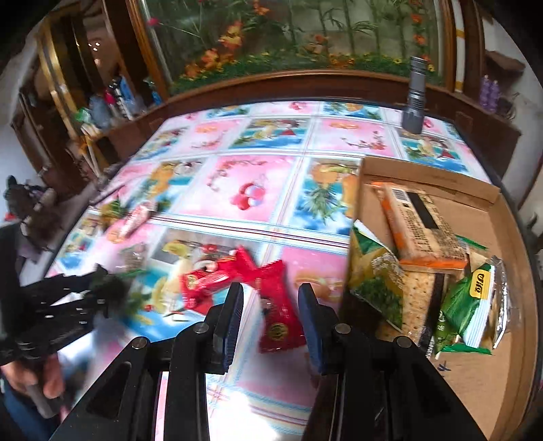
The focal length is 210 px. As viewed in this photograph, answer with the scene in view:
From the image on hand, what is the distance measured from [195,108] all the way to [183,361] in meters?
1.420

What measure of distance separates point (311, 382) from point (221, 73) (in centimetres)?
137.4

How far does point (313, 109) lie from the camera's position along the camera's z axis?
0.377 meters

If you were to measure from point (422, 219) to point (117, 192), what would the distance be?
1.588 feet

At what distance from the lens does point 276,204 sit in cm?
22.4

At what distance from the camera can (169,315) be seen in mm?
165

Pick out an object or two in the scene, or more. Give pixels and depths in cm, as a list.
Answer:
- grey flashlight [414,98]: 23.9 cm
- red packet [280,315]: 13.6 cm
- cardboard box [424,176]: 17.7 cm

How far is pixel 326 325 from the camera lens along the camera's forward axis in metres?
0.080

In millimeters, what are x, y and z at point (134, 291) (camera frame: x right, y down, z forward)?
(-146, 63, 188)

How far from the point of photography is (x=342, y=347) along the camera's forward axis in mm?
68

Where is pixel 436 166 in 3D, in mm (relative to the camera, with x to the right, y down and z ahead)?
(252, -102, 223)

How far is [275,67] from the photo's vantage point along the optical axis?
35.07 inches

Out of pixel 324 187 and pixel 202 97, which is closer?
pixel 324 187

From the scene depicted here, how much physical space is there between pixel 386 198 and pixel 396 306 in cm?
10.8

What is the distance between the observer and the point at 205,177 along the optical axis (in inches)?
11.28

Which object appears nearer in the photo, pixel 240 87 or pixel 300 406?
pixel 300 406

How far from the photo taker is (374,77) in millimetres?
752

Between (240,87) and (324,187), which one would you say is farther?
(240,87)
